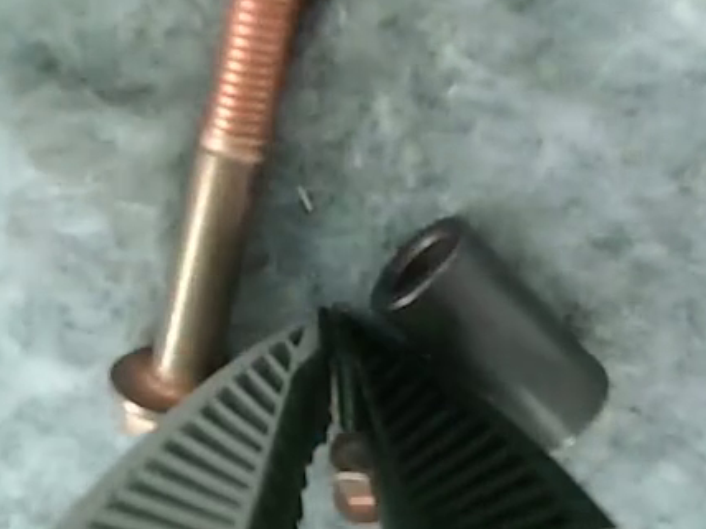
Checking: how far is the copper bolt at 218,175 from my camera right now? 10.2 cm.
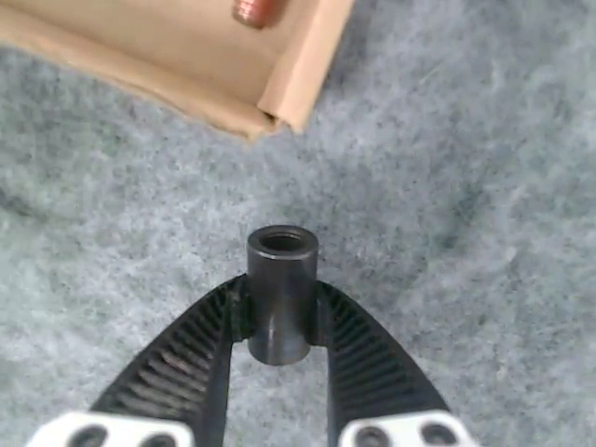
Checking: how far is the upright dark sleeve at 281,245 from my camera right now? 11.4 cm.
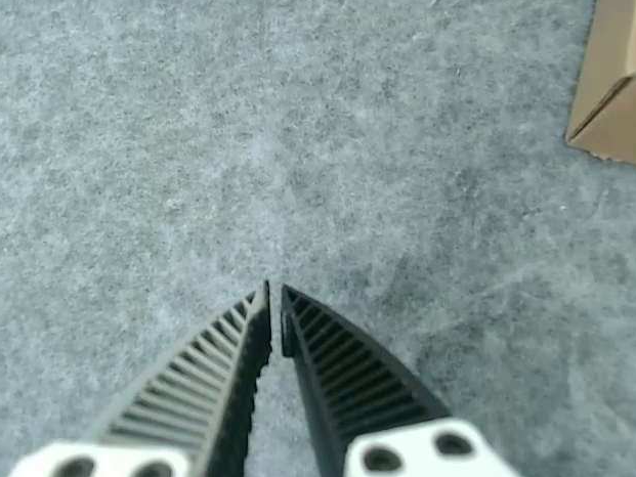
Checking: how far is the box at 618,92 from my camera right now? 14.6 cm.
